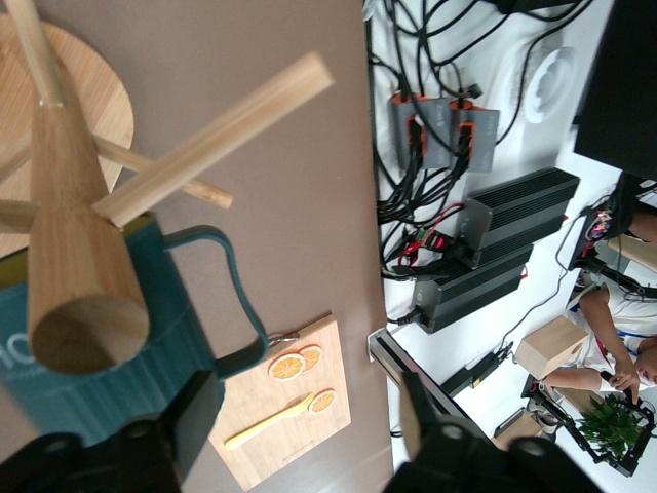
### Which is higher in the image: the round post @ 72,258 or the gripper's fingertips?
the round post @ 72,258

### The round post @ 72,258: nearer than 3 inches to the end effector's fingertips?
no

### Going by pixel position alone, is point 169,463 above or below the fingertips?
below

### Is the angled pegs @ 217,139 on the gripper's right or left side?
left

